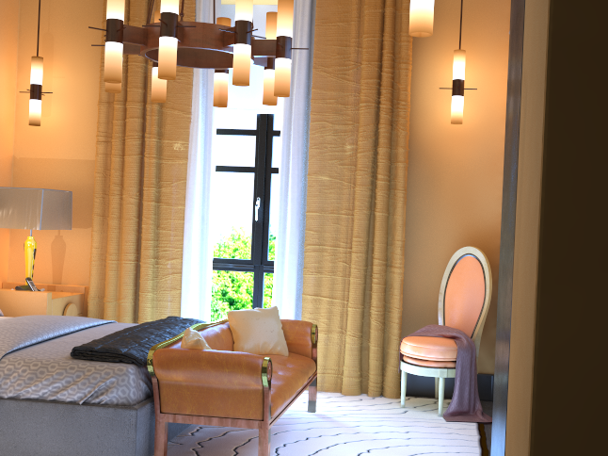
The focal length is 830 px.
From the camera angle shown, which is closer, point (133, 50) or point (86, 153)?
point (133, 50)

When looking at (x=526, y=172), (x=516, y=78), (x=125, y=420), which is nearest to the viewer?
(x=526, y=172)

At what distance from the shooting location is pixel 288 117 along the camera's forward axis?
20.9ft

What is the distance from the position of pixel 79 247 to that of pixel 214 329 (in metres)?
2.11

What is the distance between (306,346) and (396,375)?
0.89 metres

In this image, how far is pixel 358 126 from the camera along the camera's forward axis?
6218mm

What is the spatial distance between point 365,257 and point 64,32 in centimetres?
303

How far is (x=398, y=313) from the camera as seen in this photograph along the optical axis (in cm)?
610

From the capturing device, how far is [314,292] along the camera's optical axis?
20.6 ft

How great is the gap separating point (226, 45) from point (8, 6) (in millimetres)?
3151

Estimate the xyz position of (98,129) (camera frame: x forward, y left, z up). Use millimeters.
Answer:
(6510, 1581, 758)

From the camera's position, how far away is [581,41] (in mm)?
1465

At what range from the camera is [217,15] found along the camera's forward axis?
21.2 ft

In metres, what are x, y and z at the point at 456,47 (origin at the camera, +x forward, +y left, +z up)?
(6.23, -1.14, 1.36)

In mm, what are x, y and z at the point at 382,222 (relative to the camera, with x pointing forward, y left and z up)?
(6106, -578, 38)

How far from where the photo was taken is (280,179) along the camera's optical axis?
6366 millimetres

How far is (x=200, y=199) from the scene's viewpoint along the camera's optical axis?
21.3 feet

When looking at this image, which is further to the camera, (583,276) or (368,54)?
(368,54)

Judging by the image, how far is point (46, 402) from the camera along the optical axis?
415 centimetres

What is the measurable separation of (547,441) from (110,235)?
536 cm

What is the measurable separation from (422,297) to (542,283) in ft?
15.9

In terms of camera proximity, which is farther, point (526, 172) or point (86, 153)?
point (86, 153)

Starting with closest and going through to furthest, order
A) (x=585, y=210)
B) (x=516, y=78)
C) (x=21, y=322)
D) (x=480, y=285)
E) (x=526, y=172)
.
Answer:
(x=585, y=210), (x=526, y=172), (x=516, y=78), (x=21, y=322), (x=480, y=285)
